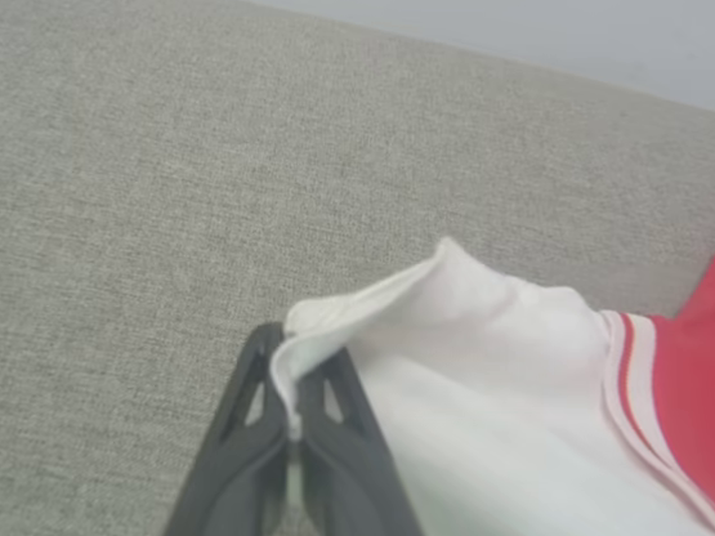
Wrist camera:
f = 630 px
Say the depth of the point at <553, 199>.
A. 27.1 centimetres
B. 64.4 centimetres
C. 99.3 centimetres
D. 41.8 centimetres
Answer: A. 27.1 centimetres
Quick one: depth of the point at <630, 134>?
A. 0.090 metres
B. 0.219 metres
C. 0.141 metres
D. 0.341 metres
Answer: D. 0.341 metres
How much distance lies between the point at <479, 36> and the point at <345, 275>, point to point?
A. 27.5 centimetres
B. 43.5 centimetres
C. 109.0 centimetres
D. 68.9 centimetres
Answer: B. 43.5 centimetres
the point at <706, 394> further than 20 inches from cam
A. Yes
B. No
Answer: B. No
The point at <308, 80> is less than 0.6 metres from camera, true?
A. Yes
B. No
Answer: A. Yes
